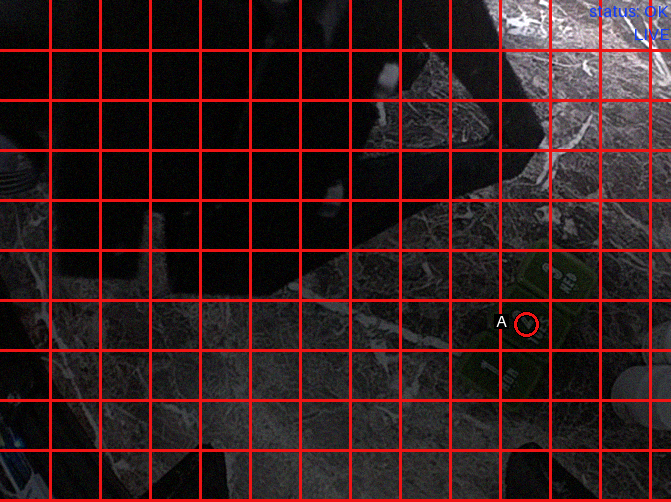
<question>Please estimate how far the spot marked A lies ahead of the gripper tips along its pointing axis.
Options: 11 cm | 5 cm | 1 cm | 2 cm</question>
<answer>11 cm</answer>
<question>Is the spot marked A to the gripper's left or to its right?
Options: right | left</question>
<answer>right</answer>
